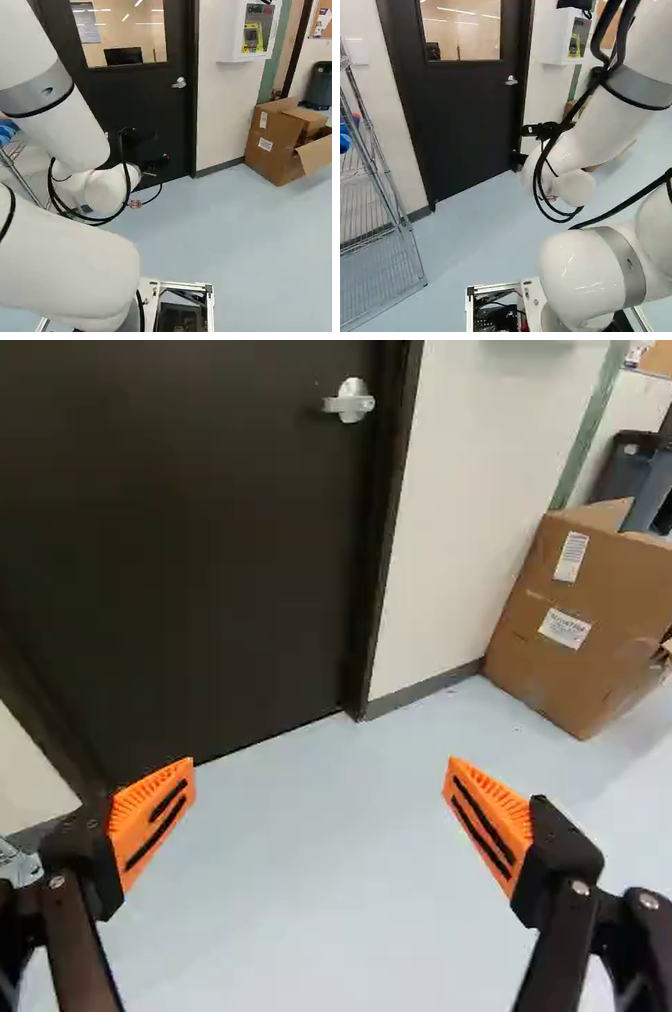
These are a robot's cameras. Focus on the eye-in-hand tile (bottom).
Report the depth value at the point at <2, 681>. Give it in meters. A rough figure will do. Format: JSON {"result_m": 0.64}
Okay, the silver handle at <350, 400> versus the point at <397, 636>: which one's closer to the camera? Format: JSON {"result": "silver handle at <350, 400>"}
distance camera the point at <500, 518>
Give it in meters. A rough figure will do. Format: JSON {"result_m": 1.13}
